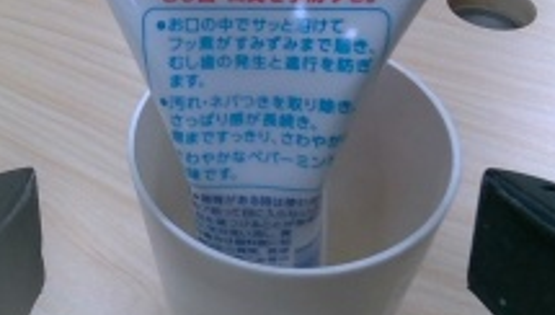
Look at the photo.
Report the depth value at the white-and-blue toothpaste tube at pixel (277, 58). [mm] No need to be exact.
100 millimetres

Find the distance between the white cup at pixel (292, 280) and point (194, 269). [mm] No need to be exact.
22 millimetres

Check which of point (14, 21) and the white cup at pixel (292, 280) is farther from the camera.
Point (14, 21)

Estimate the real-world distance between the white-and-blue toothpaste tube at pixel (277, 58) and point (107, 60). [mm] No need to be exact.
226 millimetres

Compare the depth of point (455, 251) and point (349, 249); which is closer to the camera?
Point (349, 249)

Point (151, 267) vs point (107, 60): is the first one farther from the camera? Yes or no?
No

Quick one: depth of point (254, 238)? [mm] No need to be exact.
114 millimetres

